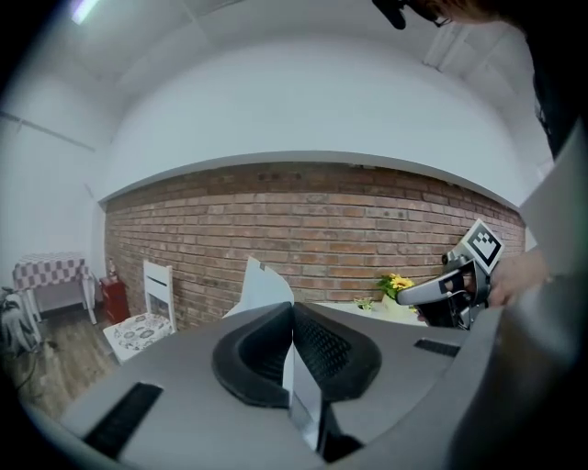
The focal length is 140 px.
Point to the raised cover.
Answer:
(262, 286)

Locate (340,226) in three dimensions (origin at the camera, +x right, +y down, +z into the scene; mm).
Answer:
(226, -42, 634)

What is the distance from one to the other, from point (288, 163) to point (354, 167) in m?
0.339

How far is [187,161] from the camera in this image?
581 millimetres

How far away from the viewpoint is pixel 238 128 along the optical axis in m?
0.552

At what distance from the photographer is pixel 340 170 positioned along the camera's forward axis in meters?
0.638

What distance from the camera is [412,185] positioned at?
594mm

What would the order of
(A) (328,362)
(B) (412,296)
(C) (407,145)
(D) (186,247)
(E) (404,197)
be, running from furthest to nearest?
(D) (186,247)
(E) (404,197)
(C) (407,145)
(B) (412,296)
(A) (328,362)

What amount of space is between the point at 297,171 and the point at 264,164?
0.182 m

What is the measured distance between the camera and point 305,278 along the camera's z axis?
64.5 cm

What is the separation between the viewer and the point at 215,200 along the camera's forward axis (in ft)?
2.316

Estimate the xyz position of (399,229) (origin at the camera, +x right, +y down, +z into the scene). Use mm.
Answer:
(539, -26, 601)

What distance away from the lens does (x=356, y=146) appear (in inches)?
19.49

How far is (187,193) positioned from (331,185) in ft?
2.790

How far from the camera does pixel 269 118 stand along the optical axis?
53.6cm

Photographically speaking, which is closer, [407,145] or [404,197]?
[407,145]

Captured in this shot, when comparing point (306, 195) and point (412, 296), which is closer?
point (412, 296)

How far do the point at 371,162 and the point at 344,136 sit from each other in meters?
0.174
